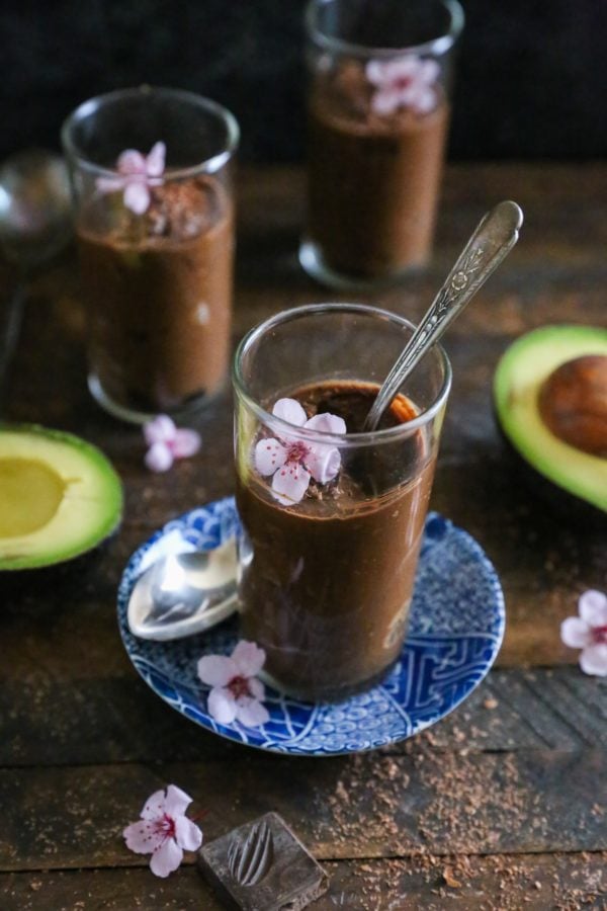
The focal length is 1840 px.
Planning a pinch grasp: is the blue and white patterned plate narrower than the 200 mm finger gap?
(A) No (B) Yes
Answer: B
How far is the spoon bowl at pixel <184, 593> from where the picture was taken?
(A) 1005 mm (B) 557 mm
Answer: B
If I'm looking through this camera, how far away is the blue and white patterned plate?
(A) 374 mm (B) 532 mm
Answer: B
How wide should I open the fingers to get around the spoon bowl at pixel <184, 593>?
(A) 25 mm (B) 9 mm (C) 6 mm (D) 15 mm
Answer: A
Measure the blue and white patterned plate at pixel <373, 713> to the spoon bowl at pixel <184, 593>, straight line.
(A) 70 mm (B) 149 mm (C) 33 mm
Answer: A
